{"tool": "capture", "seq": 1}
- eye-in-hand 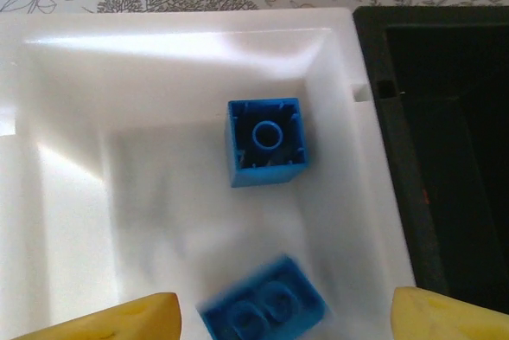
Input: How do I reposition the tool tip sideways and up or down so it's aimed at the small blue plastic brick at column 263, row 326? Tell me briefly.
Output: I'd say 0.009 meters to the left and 0.049 meters down.
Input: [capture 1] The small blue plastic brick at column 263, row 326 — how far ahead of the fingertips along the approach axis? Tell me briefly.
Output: About 0.036 meters.
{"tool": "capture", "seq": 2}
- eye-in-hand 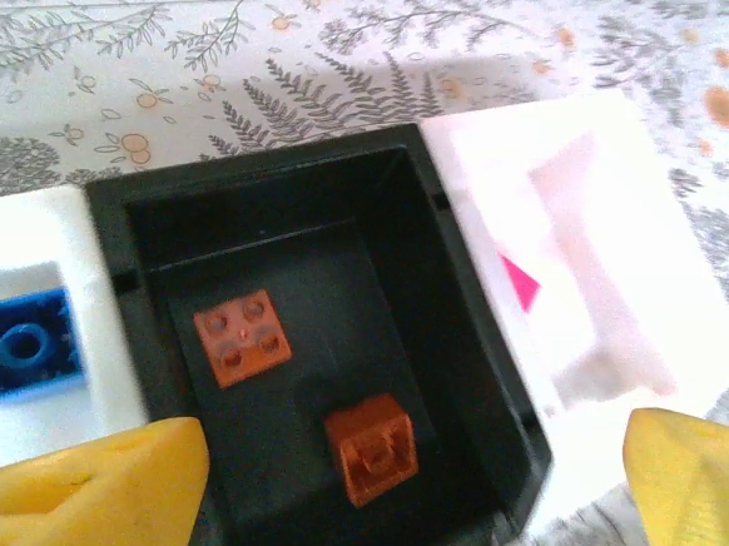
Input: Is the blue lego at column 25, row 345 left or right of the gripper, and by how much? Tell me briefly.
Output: Something like 0.132 meters to the left.
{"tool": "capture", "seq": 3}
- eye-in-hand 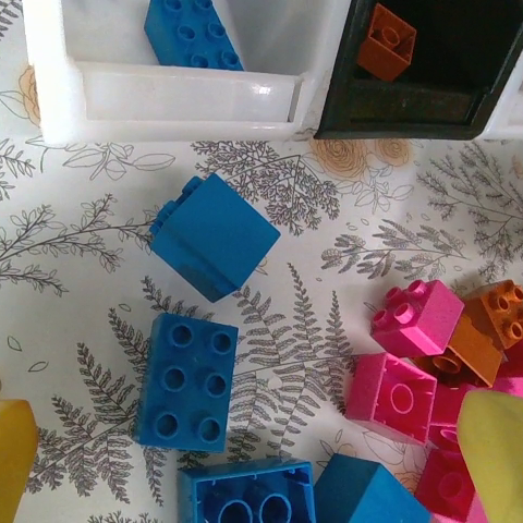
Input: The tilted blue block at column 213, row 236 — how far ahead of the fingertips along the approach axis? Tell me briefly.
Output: Estimated 0.084 meters.
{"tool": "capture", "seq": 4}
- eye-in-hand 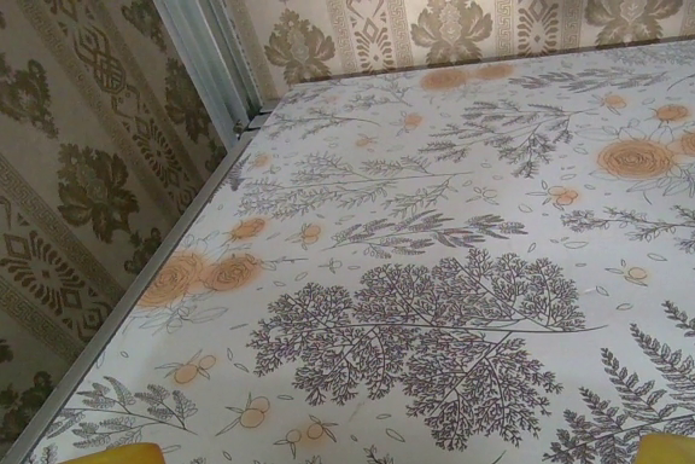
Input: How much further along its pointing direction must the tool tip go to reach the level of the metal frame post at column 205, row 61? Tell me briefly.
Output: 0.398 meters more.
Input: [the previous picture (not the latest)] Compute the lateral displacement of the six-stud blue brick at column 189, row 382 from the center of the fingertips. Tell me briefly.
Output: 0.020 meters to the left.
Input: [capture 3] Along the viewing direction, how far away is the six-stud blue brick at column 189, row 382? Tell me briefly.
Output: Maybe 0.158 meters.
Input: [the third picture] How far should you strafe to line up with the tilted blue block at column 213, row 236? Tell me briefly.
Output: Maybe 0.012 meters to the left.
